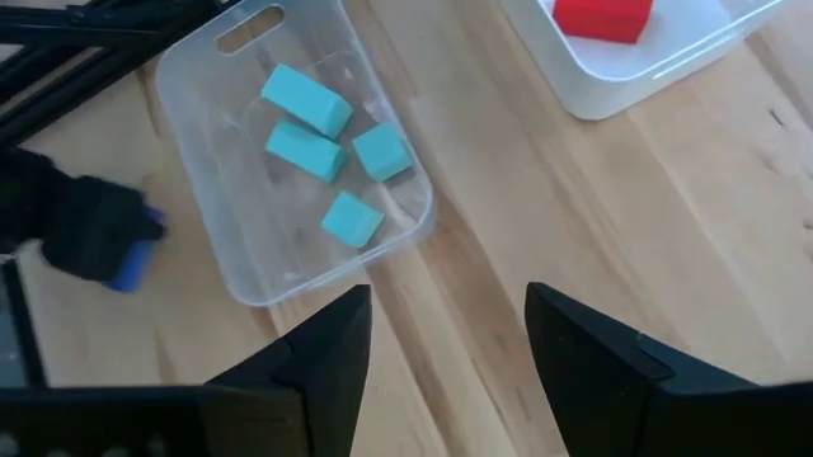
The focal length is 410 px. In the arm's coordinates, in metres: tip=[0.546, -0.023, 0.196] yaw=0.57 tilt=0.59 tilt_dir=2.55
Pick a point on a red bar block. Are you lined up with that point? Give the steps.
Red bar block: at (602, 26)
Where the gripper would land: (498, 301)
Offset right in the picture ≈ 0.079 m
Offset up in the picture ≈ 0.190 m
Picture right, in the arm's axes = (cos(yaw), sin(yaw)) = (cos(0.57), sin(0.57)) = (0.842, 0.540)
Picture up, in the arm's axes = (-sin(yaw), cos(yaw)) = (-0.540, 0.842)
Move = offset right · picture right + offset up · picture up = 0.079 · (0.842, 0.540) + 0.190 · (-0.540, 0.842) = (-0.036, 0.203) m
Goal = tip + move = (0.546, -0.023) + (-0.036, 0.203) = (0.510, 0.180) m
Distance to move = √((-0.036)² + 0.203²) = 0.206 m
Lined up (within 0.02 m)? 0.206 ≥ 0.02, so no
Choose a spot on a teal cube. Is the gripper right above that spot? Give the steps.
Teal cube: at (351, 221)
Where the gripper would land: (498, 301)
Offset right in the picture ≈ -0.098 m
Offset up in the picture ≈ 0.056 m
Picture right, in the arm's axes = (cos(yaw), sin(yaw)) = (cos(0.57), sin(0.57)) = (0.842, 0.540)
Picture up, in the arm's axes = (-sin(yaw), cos(yaw)) = (-0.540, 0.842)
Move = offset right · picture right + offset up · picture up = -0.098 · (0.842, 0.540) + 0.056 · (-0.540, 0.842) = (-0.113, -0.006) m
Goal = tip + move = (0.546, -0.023) + (-0.113, -0.006) = (0.433, -0.029) m
Distance to move = √((-0.113)² + (-0.006)²) = 0.113 m
Lined up (within 0.02 m)? 0.113 ≥ 0.02, so no
